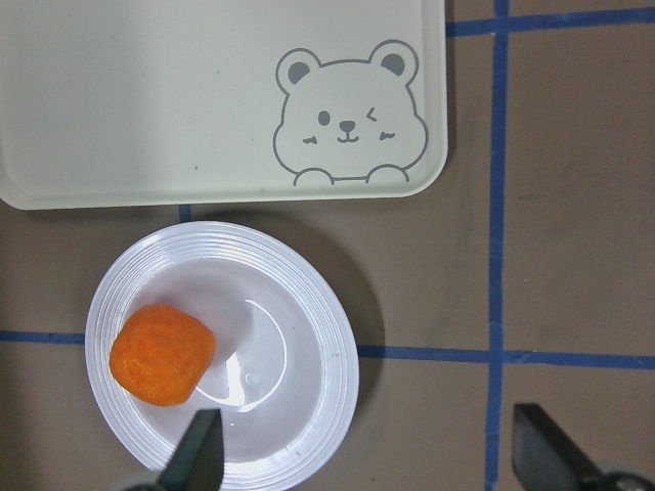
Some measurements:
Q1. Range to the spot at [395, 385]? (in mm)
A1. Roughly 374 millimetres

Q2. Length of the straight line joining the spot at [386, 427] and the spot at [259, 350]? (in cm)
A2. Roughly 11.9 centimetres

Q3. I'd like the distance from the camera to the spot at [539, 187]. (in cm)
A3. Roughly 33.3 centimetres

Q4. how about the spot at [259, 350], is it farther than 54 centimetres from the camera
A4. No

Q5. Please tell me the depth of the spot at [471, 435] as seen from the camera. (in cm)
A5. Roughly 36.8 centimetres

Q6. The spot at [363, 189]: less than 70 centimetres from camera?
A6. Yes

